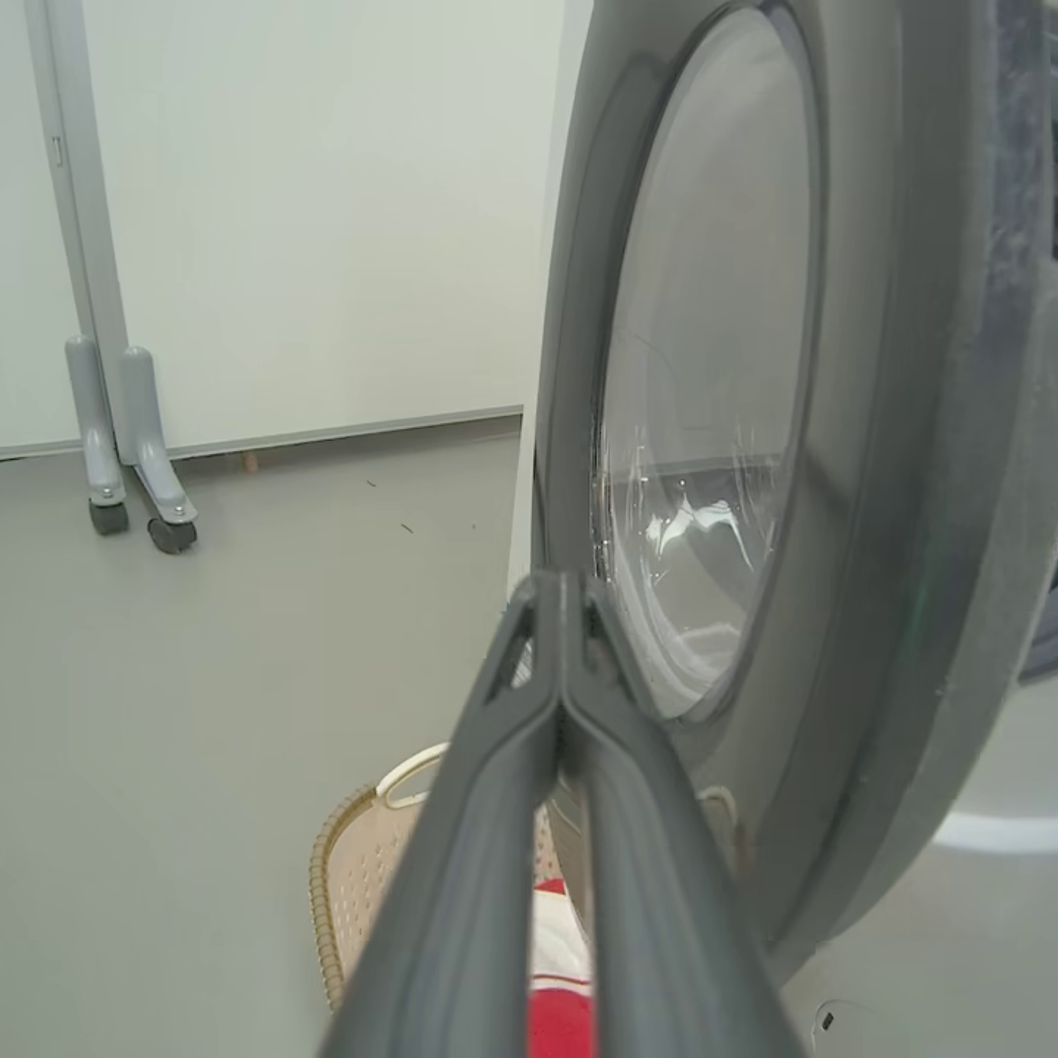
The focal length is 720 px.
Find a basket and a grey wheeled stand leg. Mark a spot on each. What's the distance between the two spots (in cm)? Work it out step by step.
Basket: at (373, 820), depth ≈ 51.1 cm
Grey wheeled stand leg: at (80, 350), depth ≈ 109.1 cm
Difference in the image plane ≈ 78.9 cm
Depth difference = 109.1 - 51.1 = 58.0 cm
Straight-line distance = √(difference in the image plane² + depth difference²) = √(78.9² + 58.0²) = 97.9 cm
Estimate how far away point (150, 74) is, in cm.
97.2
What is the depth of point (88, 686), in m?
0.813
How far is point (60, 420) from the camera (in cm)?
115.5
